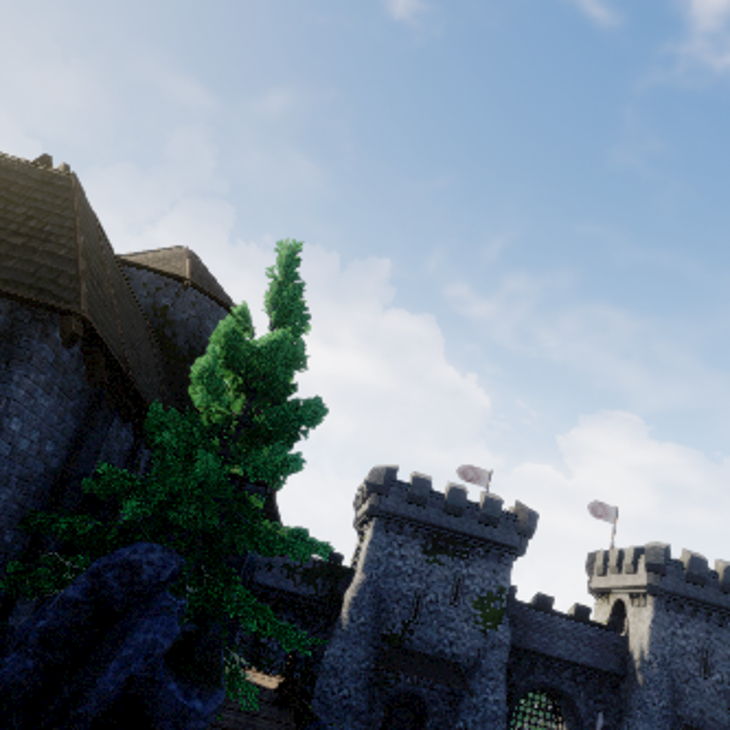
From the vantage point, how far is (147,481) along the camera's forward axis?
12.1 meters

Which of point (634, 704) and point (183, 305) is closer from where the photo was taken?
point (183, 305)

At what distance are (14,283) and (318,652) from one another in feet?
139

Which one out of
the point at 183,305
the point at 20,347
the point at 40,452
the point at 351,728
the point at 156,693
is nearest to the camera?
the point at 156,693

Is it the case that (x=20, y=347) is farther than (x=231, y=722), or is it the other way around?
(x=231, y=722)

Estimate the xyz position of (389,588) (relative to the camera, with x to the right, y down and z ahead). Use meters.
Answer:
(1.69, 14.45, 46.29)

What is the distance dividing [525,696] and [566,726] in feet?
16.3

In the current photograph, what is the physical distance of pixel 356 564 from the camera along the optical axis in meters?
49.6

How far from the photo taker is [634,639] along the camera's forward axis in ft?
160

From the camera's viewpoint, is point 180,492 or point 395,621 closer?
point 180,492

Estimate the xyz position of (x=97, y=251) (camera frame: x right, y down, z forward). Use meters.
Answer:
(-5.13, -2.23, 13.72)

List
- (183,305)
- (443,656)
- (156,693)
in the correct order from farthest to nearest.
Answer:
(443,656) > (183,305) > (156,693)

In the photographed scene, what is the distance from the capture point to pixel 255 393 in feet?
47.2

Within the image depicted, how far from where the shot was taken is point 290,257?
14960 mm

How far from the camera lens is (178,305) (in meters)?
24.2

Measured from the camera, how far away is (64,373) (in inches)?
464

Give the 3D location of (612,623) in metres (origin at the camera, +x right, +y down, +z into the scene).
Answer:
(18.89, 19.52, 53.29)

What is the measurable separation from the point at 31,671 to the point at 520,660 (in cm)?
4518

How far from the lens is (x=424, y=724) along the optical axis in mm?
44361

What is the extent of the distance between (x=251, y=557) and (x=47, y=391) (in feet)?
45.5

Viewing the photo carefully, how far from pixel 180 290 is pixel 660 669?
133 feet

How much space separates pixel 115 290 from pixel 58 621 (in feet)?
23.9

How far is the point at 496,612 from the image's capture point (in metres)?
46.5
